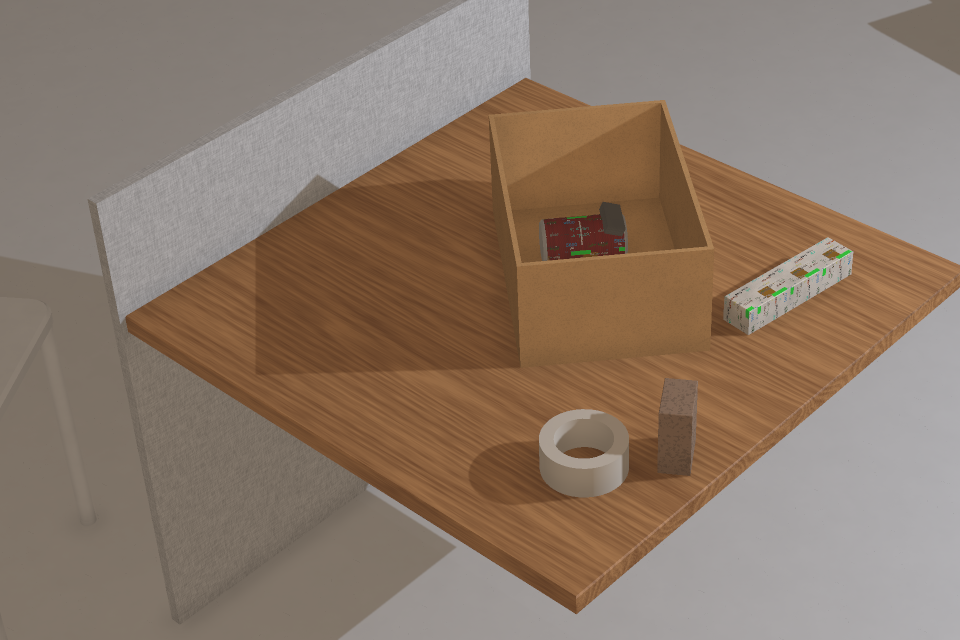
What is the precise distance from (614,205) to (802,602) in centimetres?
77.2

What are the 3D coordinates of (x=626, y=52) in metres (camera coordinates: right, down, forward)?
(0.345, -0.630, 4.489)

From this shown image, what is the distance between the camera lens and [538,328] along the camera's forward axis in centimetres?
254.5

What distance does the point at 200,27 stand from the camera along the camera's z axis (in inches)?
183.93

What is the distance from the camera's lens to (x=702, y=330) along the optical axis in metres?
2.573

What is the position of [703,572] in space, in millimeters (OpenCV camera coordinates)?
(367, 415, 3133)

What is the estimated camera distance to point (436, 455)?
244.9cm

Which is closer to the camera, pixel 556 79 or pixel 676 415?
pixel 676 415

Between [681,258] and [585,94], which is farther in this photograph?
[585,94]

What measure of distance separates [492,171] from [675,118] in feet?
4.981

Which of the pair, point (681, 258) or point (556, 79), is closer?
point (681, 258)

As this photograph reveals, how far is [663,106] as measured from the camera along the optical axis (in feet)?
9.115

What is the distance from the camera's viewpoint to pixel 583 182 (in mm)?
2859

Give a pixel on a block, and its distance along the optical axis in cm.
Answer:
(612, 219), 271.9 cm

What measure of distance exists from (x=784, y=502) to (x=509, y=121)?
90.3cm

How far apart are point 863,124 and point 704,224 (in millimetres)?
1773

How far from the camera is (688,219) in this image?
103.72 inches

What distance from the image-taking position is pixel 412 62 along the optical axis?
2960 mm
